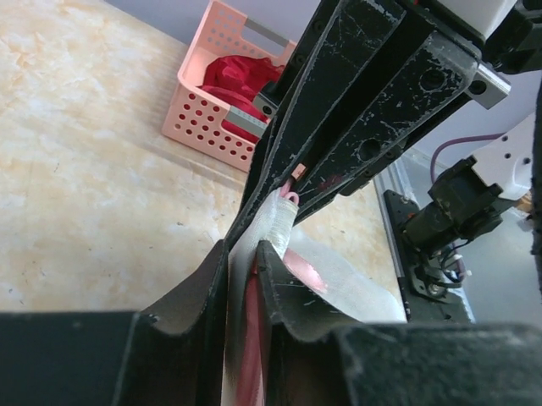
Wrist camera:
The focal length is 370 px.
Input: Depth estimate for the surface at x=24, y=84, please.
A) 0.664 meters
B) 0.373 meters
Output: B) 0.373 meters
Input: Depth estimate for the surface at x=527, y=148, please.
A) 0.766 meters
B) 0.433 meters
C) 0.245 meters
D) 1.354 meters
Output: B) 0.433 meters
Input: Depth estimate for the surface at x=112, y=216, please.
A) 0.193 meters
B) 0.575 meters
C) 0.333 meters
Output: C) 0.333 meters
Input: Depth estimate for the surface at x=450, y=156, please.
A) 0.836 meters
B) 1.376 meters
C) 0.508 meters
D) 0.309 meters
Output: A) 0.836 meters
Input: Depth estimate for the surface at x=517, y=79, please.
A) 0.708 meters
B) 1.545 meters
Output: A) 0.708 meters
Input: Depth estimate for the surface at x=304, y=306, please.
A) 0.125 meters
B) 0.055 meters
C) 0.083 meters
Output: C) 0.083 meters
